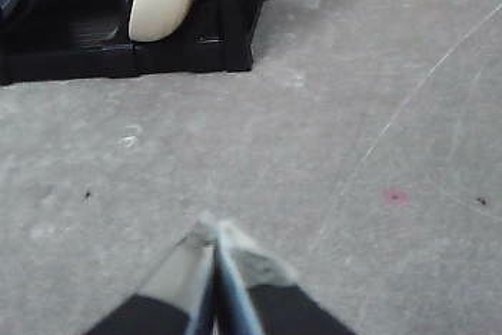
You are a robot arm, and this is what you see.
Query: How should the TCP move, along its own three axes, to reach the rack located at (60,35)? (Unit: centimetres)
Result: 12.2 centimetres left, then 5.5 centimetres down, then 37.9 centimetres forward.
